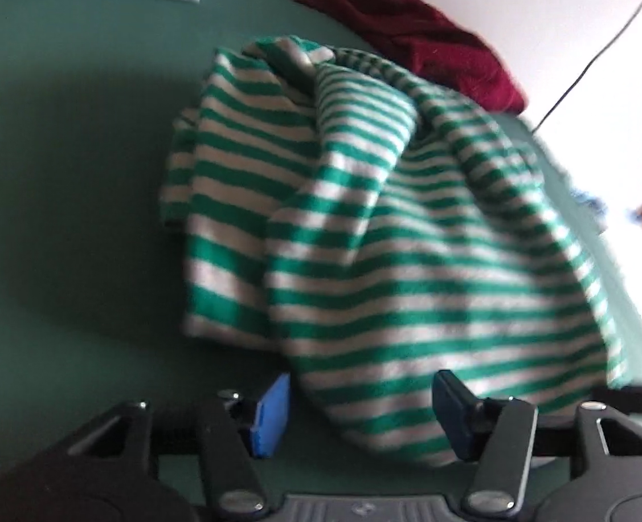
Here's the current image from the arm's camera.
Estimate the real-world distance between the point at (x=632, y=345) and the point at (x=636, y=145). Straight-line distance, the point at (x=632, y=345) to the point at (x=636, y=145): 984 millimeters.
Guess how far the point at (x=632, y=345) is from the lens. Looking through the camera, the point at (x=632, y=345) is about 283 millimeters away.
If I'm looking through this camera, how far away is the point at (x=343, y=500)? Measured from the camera, the point at (x=343, y=500) is 58 millimeters away.
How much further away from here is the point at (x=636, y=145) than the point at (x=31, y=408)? The depth of the point at (x=636, y=145) exceeds that of the point at (x=31, y=408) by 818 millimeters.
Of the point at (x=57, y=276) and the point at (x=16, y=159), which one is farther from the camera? In this photo, of the point at (x=16, y=159) and the point at (x=57, y=276), the more distant one is the point at (x=16, y=159).
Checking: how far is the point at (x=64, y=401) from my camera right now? In this image, the depth of the point at (x=64, y=401) is roughly 112 millimeters.
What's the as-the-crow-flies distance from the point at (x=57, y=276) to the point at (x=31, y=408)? From the point at (x=57, y=276) to the point at (x=31, y=408) it is 53 millimeters.
